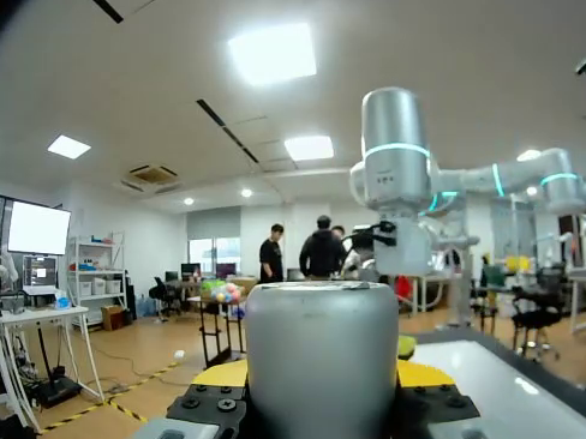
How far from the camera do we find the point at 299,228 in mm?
5113

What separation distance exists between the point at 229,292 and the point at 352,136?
2.371 metres

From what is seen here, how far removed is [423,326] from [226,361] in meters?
2.586

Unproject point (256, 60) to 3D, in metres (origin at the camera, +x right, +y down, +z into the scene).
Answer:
(-0.326, -1.258, 1.712)

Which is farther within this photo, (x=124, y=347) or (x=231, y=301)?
(x=124, y=347)

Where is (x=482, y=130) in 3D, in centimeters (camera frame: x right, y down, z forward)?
(231.1, -124.6, 243.3)

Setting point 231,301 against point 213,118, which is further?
point 213,118

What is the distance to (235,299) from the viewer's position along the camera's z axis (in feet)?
6.836

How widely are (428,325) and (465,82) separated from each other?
3.107 meters

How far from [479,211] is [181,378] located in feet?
17.931

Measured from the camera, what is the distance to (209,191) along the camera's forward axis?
4742mm

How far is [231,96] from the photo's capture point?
2.245m

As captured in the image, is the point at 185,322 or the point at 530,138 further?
the point at 185,322

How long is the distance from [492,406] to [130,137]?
3558 millimetres

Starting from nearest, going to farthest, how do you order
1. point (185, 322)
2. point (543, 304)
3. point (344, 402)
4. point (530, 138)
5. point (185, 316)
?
1. point (344, 402)
2. point (543, 304)
3. point (530, 138)
4. point (185, 322)
5. point (185, 316)

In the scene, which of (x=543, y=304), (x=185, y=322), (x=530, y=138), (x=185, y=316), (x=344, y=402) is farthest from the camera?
(x=185, y=316)

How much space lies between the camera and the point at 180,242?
582.1cm

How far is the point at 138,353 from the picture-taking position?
7.812 ft

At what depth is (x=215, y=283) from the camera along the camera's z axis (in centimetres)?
230.3

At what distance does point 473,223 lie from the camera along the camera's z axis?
403.6 cm

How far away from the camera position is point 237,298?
6.884ft

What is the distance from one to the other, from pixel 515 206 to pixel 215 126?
16.811ft

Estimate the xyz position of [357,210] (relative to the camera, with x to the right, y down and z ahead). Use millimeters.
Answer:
(1266, -191, 4947)
